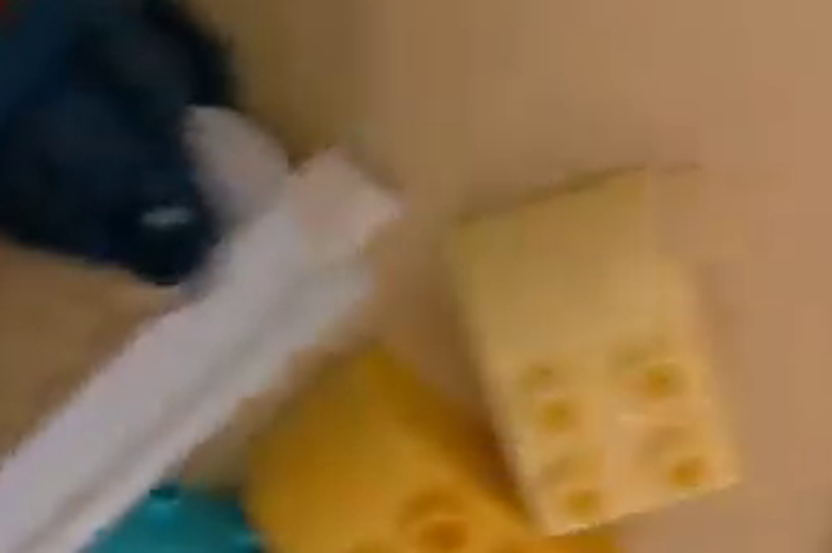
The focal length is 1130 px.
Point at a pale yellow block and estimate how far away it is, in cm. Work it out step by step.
Position in the image: (600, 349)
Endpoints: (552, 192), (639, 515)
Span in the image = sqrt((639 - 552)^2 + (515 - 192)^2) = 335 px
Actual span: about 5.1 cm
Depth = focal length * actual span / span in the image = 1130 * 5.1 / 335 = 17.2 cm
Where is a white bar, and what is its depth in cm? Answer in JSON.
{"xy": [107, 424], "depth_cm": 14.5}
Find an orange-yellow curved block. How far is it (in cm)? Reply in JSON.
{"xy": [424, 519], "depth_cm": 17.4}
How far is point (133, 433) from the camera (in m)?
0.14
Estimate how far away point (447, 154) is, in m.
0.17
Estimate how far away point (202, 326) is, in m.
0.14
